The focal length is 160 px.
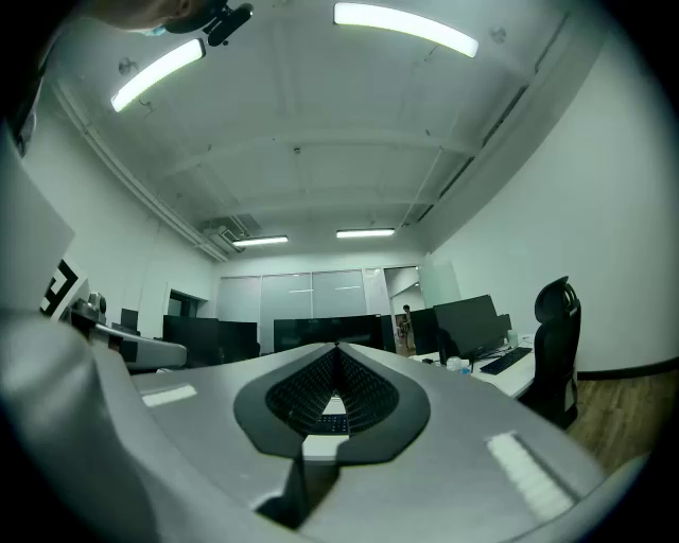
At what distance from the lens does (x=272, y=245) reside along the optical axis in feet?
12.842

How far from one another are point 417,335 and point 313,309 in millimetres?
2548

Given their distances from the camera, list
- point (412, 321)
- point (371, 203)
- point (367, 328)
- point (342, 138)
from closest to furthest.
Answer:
point (367, 328)
point (412, 321)
point (342, 138)
point (371, 203)

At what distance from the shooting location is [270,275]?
3630 mm

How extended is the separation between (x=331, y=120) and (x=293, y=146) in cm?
71.1

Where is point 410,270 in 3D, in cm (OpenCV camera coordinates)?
(176.1, 13.4, 386.5)

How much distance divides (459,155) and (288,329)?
144.76 inches

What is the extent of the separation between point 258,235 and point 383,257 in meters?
3.329

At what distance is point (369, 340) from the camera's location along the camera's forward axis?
828 mm

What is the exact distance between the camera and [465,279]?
2.554m

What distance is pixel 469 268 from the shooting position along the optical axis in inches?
96.25

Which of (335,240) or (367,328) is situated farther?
(335,240)

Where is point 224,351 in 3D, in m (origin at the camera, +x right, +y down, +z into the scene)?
(-0.976, 0.721, 1.067)

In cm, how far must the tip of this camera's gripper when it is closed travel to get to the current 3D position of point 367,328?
81.8

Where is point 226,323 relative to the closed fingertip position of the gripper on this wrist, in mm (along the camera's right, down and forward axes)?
(-967, 445, 1040)

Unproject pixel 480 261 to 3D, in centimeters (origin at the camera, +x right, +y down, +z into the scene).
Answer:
(235.4, -7.2, 219.4)

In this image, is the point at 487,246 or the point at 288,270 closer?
the point at 487,246

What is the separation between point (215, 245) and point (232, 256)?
0.575 meters

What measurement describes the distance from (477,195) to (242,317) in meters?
5.302

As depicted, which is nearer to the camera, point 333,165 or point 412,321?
point 412,321

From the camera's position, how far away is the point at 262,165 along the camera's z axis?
2265 mm

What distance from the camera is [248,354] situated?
119.7 cm

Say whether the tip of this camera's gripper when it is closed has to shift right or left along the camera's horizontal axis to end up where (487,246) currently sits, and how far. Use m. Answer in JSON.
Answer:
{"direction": "right", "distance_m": 2.375}

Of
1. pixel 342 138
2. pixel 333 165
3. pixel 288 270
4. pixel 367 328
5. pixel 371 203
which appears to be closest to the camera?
pixel 367 328

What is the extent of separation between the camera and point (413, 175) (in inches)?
106.95

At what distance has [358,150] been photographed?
7.239 feet

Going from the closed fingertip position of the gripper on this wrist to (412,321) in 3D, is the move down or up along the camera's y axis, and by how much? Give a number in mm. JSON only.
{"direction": "down", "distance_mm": 413}
